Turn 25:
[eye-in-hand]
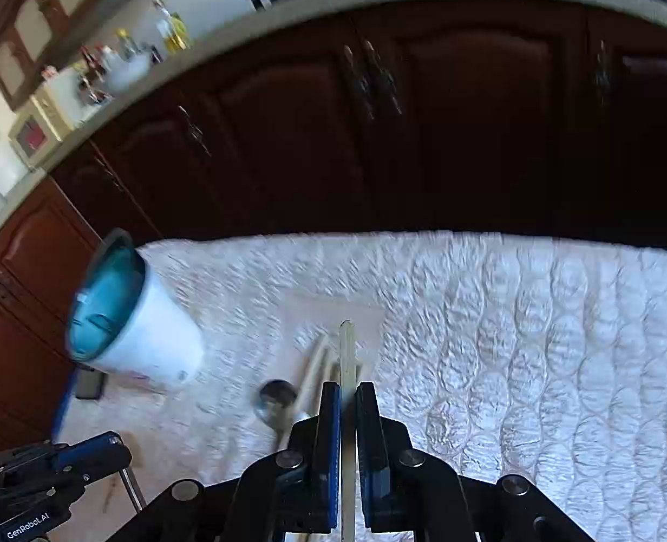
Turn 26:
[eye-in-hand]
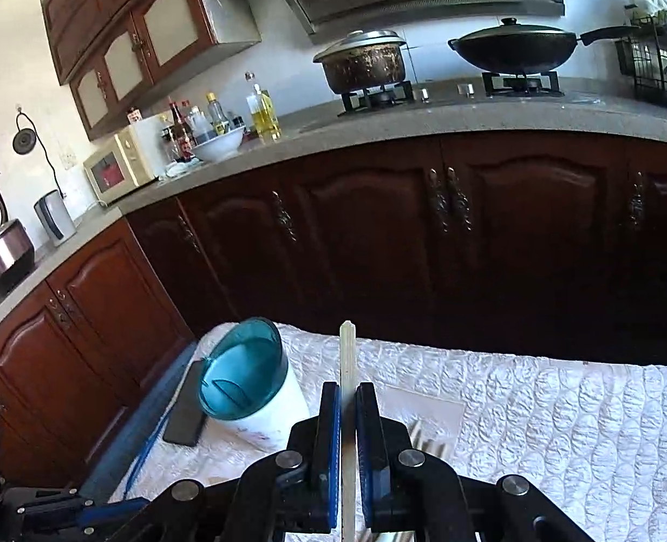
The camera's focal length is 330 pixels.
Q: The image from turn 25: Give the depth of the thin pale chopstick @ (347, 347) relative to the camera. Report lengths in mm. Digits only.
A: 132
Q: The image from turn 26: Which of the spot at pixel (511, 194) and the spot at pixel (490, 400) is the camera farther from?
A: spot at pixel (511, 194)
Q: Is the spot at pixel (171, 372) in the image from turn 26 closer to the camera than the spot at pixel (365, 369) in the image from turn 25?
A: no
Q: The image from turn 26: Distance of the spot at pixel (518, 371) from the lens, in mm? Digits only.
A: 318
